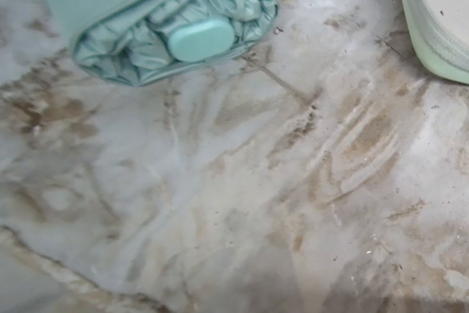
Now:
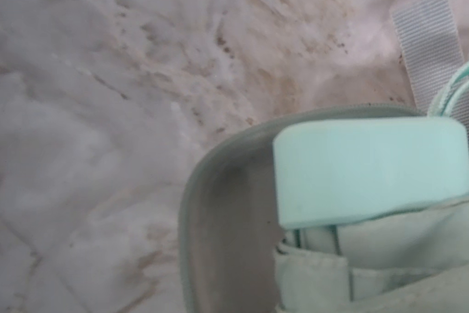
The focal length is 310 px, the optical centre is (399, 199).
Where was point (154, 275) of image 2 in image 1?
out of view
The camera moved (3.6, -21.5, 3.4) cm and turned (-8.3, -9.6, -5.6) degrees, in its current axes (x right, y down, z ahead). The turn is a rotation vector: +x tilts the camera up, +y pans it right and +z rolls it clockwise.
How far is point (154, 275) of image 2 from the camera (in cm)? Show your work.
Match in image 1: out of view, so can't triangulate
Estimated depth ≈ 10.2 cm
